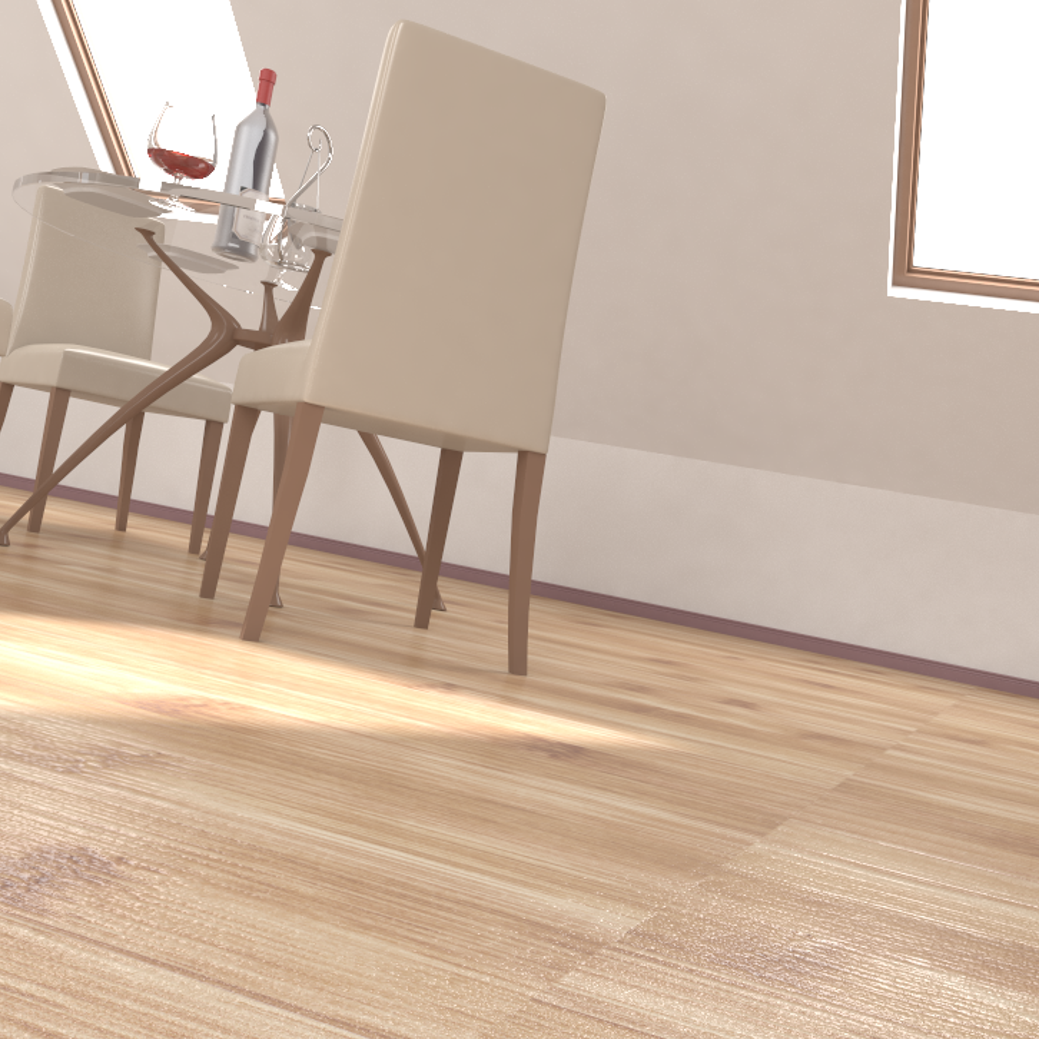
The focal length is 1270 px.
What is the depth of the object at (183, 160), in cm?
254.3
